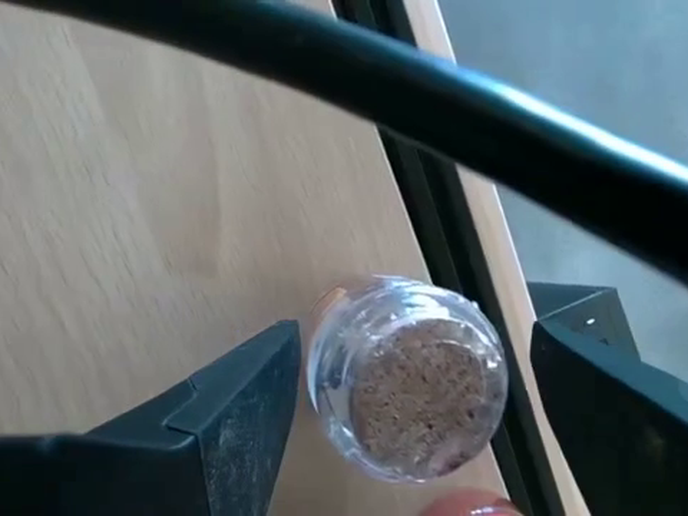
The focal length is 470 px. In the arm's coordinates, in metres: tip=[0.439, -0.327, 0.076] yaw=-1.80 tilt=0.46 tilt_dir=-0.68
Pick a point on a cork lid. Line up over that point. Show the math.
Cork lid: at (407, 380)
Spot straight below the gripper: (418, 340)
Error right in the image ≈ -0.006 m
Error up in the image ≈ -0.006 m
Image right, in the arm's axes = (cos(yaw), sin(yaw)) = (cos(-1.80), sin(-1.80)) = (-0.227, -0.974)
Image up, in the arm's axes = (-sin(yaw), cos(yaw)) = (0.974, -0.227)
Move = error right * image right + error up * image up = -0.006 * (-0.227, -0.974) + (-0.006) * (0.974, -0.227) = (-0.004, 0.007) m
Target = tip + move = (0.439, -0.327) + (-0.004, 0.007) = (0.435, -0.320) m
Distance to move = sqrt((-0.004)^2 + 0.007^2) = 0.008 m
Already lined up (within 0.02 m)? 0.008 < 0.02, so yes
